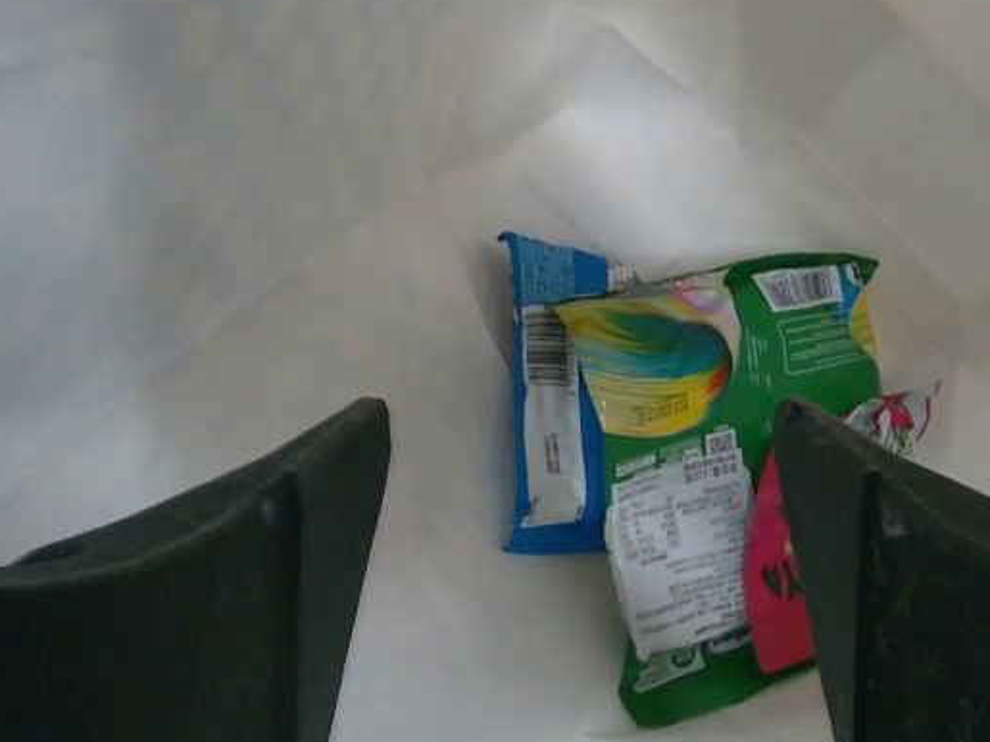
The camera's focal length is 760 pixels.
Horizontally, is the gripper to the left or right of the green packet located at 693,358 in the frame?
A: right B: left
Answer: B
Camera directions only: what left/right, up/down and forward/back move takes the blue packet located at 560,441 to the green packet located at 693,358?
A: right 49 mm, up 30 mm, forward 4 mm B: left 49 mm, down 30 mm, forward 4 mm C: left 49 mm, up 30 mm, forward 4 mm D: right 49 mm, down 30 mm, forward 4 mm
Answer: A
